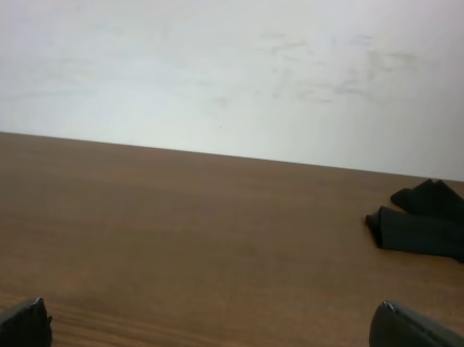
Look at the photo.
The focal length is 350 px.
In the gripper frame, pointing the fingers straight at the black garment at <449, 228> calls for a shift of 0.284 metres right and 0.141 metres down.
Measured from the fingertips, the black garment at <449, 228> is 0.426 metres away.
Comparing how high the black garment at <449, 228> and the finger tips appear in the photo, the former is higher.
